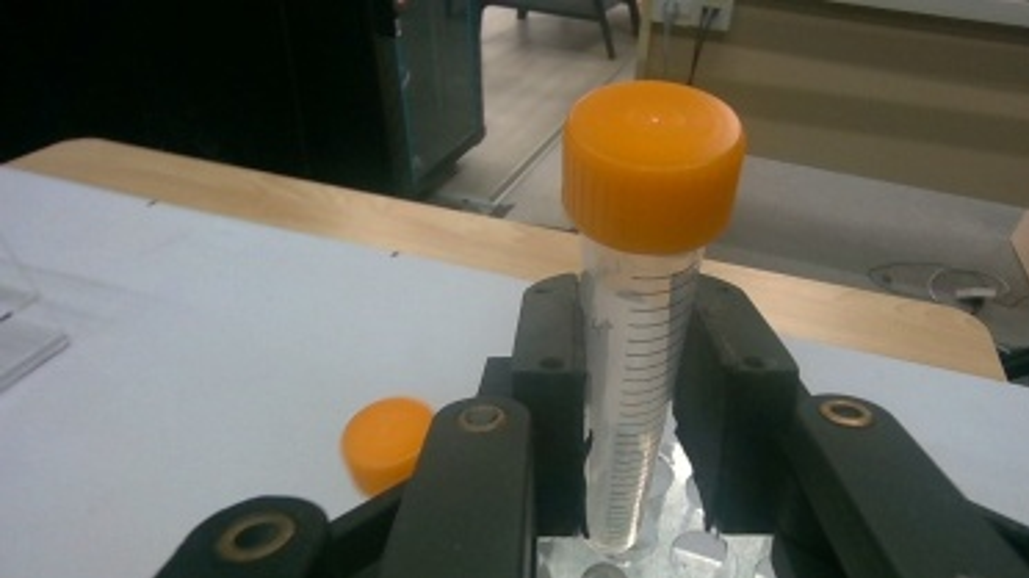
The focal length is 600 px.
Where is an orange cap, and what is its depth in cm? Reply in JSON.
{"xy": [654, 136], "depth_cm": 5.7}
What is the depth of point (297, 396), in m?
0.303
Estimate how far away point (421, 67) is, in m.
1.579
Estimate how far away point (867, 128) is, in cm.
132.3
